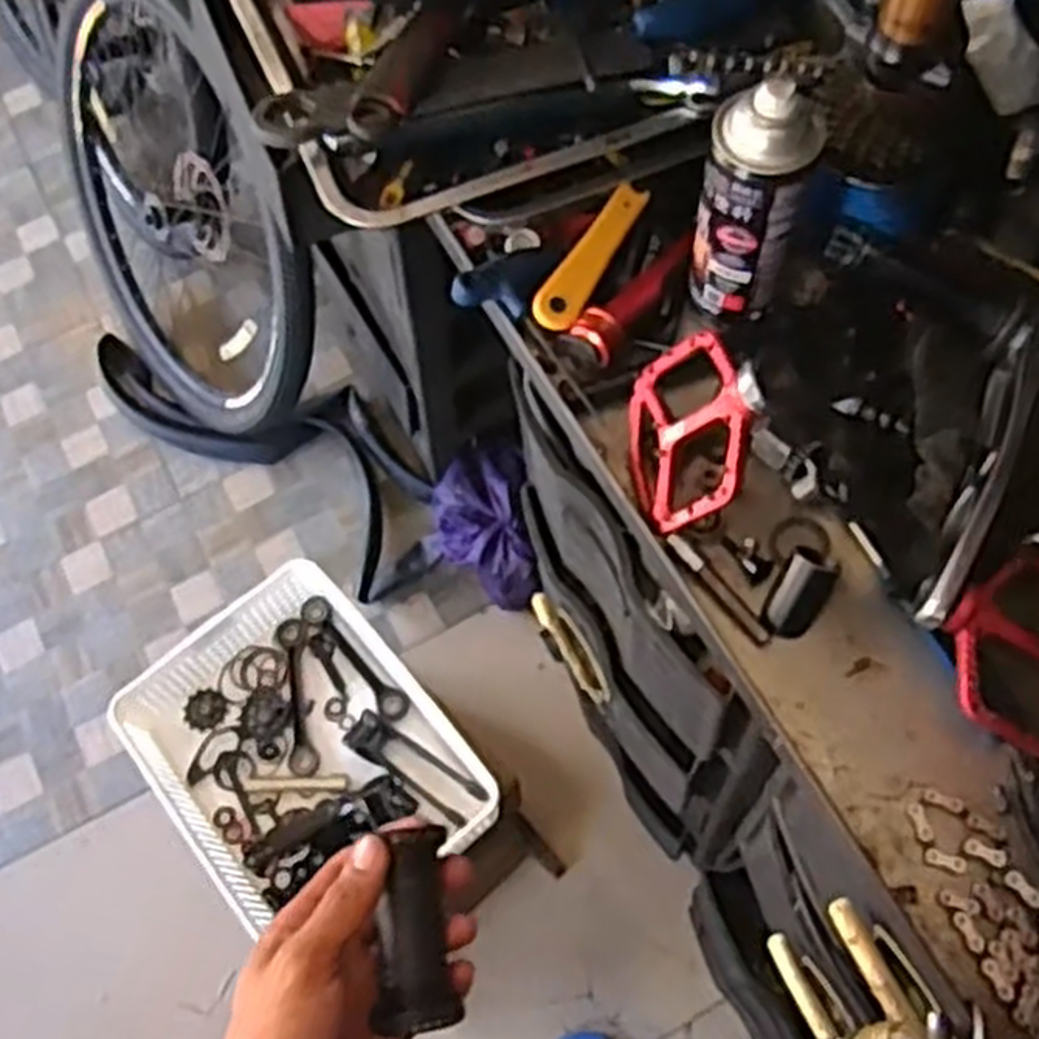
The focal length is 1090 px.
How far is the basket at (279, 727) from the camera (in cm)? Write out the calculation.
Edges: (263, 579), (464, 851)
Real size ≈ 32.8 cm
Size in pixels = √((464 - 263)² + (851 - 579)²) = 338 px
Distance = focal length · real size / size in pixels = 1090 · 32.8 / 338 = 105.8 cm
